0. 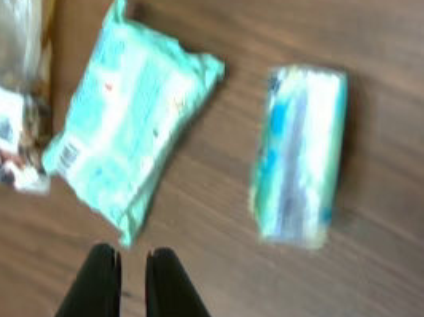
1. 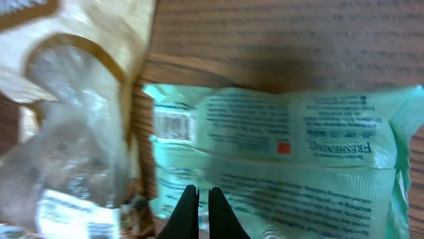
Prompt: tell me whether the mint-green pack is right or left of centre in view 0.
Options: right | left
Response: left

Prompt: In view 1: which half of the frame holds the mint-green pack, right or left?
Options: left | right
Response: right

